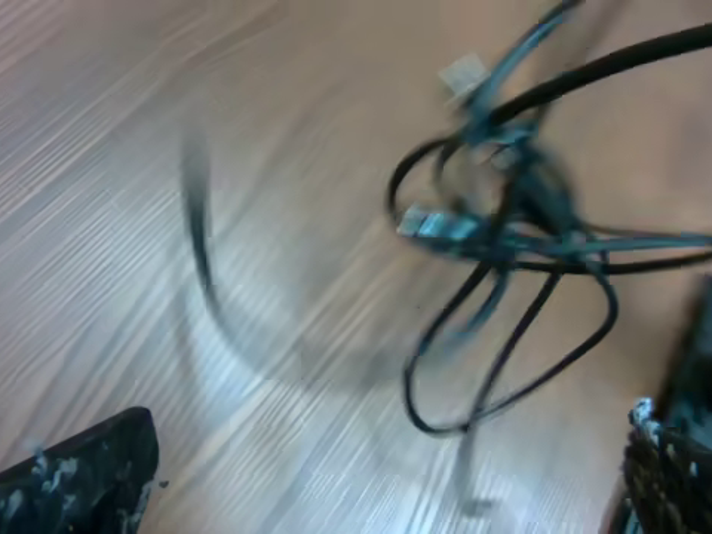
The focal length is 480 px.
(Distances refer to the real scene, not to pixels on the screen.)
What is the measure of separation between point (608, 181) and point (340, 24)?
363 mm

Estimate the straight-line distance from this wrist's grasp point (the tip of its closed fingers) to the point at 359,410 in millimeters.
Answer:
331

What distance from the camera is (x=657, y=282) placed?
553 millimetres

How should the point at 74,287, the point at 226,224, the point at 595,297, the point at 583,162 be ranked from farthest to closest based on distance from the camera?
the point at 583,162, the point at 595,297, the point at 226,224, the point at 74,287

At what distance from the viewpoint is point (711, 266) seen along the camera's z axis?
58.8 centimetres

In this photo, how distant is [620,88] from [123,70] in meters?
0.58

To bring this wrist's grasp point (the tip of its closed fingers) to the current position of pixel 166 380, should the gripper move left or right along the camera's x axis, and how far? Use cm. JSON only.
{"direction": "left", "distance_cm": 15.0}

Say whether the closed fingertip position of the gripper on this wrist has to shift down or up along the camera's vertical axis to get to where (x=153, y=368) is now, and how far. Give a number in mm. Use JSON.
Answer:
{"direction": "down", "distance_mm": 43}

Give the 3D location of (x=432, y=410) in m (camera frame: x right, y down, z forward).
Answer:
(0.070, 0.130, 0.433)

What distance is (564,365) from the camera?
0.49 meters

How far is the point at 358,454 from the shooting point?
0.40 m

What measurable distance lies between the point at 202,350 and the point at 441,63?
0.39m

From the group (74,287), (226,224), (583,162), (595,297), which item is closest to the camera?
(74,287)

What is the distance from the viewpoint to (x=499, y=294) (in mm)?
481

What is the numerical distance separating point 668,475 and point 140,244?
39.2cm

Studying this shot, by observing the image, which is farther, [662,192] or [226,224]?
[662,192]

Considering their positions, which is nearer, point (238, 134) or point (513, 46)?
point (238, 134)

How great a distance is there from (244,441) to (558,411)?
30.5 centimetres

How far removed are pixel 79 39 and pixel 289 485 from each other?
0.41m

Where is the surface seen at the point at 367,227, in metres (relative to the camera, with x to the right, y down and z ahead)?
(0.011, -0.037, 0.455)

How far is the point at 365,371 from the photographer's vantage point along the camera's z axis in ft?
1.39

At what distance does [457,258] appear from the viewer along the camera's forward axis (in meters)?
0.48

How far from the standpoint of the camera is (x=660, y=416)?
1.603ft

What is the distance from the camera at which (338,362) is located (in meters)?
0.42

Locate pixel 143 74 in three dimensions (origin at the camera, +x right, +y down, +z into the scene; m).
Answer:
(-0.181, -0.165, 0.427)

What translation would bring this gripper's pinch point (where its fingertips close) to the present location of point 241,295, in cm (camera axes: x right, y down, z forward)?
(-10.1, -1.0, 31.3)

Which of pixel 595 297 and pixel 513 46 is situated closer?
pixel 595 297
